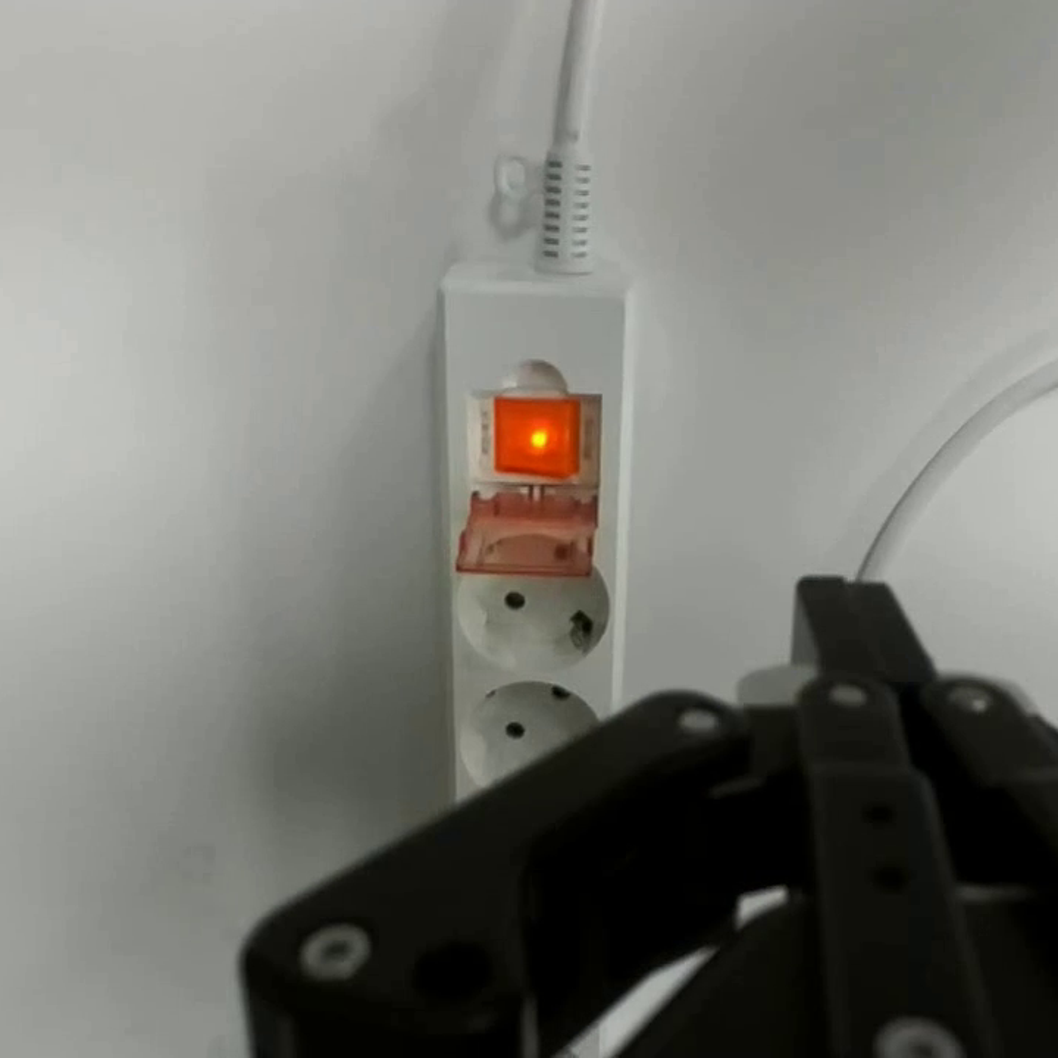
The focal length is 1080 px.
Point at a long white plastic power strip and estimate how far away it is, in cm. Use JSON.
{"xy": [538, 656], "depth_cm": 30.2}
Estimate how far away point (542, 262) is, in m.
0.279
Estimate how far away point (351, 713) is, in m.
0.345
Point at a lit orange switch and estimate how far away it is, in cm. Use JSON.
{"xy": [538, 435], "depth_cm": 27.7}
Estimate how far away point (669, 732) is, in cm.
11.7
